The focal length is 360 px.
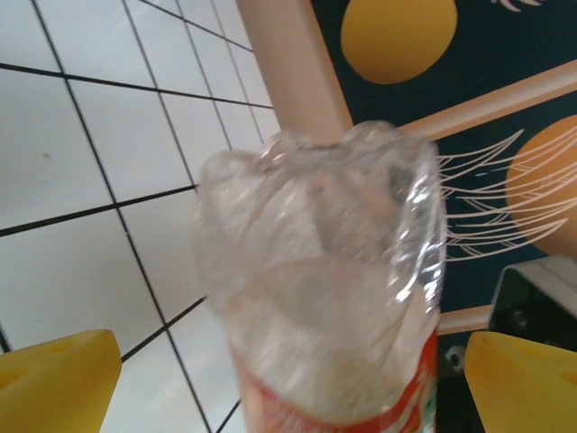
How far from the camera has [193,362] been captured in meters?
0.29

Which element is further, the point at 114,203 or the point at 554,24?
the point at 554,24

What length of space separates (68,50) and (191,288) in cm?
21.0

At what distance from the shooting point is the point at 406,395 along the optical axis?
15.7 cm

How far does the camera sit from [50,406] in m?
0.07

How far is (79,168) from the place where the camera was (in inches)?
9.72

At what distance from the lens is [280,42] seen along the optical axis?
0.65 meters

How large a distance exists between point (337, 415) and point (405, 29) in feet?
1.98

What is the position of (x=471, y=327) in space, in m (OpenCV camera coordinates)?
(0.337, 0.200, 0.648)

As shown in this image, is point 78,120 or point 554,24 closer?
point 78,120

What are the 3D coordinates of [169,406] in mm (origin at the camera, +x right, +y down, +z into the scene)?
(-85, 136, 257)

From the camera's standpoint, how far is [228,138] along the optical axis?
0.45m

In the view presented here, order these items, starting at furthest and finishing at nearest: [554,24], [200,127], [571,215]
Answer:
[571,215] → [554,24] → [200,127]

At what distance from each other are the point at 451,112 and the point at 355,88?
0.537 feet

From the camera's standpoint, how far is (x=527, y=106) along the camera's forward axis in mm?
543

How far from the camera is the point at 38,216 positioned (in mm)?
213

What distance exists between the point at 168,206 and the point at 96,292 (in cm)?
10.4
